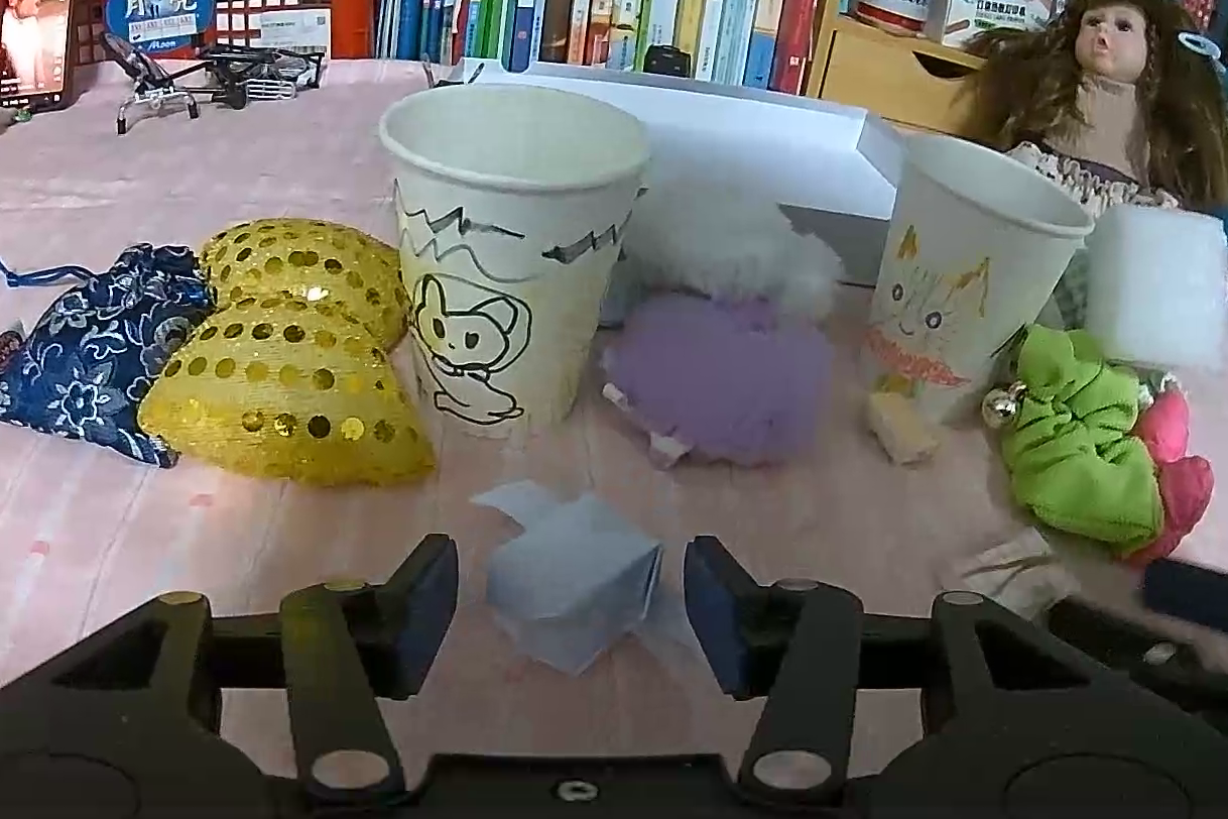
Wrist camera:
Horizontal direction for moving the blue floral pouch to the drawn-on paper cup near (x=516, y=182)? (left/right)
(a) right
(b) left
a
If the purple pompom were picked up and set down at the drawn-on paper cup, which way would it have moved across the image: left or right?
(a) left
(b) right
a
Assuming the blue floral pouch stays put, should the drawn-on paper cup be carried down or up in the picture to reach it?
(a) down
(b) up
a
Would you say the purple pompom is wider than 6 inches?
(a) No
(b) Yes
a
